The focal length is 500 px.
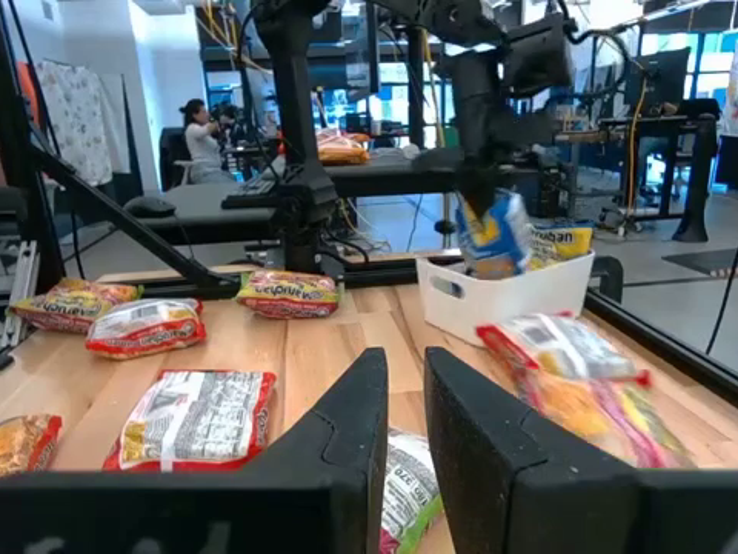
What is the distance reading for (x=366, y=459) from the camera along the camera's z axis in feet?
0.203

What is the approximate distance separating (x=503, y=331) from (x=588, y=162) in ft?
15.262

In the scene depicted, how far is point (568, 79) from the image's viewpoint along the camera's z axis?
0.524m

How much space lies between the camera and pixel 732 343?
7.388ft

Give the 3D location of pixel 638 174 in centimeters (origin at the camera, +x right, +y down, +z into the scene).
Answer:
(210.5, -79.7, 390.9)

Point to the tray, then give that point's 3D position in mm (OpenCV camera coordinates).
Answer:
(505, 293), at (147, 17, 541)

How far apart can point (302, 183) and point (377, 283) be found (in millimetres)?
193

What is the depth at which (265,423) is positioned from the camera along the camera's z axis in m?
0.403

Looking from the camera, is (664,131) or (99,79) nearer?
(664,131)

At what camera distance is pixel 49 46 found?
13.724ft

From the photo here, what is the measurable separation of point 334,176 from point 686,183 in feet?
12.466

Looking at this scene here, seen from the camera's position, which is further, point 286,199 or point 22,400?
point 286,199

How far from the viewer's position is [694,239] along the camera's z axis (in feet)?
12.411

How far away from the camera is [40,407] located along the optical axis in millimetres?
470

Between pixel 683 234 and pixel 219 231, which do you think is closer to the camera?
pixel 219 231

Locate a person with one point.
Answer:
[200,130]

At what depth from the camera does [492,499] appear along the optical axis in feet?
0.216

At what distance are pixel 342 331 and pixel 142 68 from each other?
495.2cm

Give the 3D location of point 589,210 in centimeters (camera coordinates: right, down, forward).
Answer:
(194.3, -58.9, 441.8)
